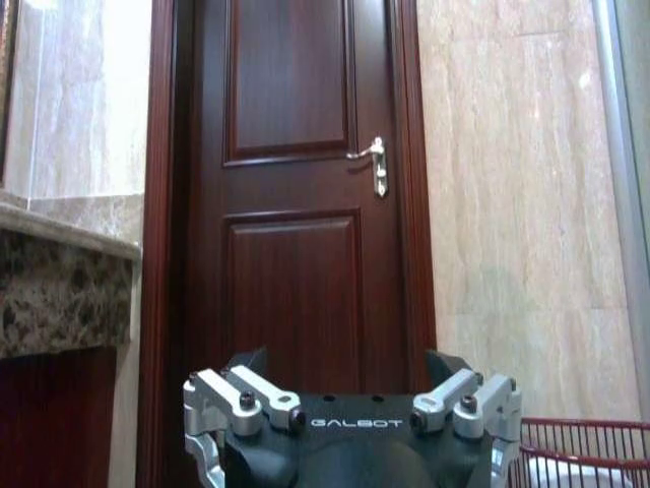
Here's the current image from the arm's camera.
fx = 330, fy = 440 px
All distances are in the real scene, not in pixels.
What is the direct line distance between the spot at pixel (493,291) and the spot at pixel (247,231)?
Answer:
749 millimetres
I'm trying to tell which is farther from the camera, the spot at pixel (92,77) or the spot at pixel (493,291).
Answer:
The spot at pixel (92,77)
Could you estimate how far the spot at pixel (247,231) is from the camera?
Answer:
1085 millimetres
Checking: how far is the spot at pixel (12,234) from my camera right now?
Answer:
629 millimetres
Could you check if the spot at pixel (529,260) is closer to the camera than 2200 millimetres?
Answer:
Yes
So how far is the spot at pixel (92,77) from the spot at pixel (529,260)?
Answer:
1415 millimetres
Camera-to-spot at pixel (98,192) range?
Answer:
1031 millimetres
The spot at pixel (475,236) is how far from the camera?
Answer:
923 millimetres
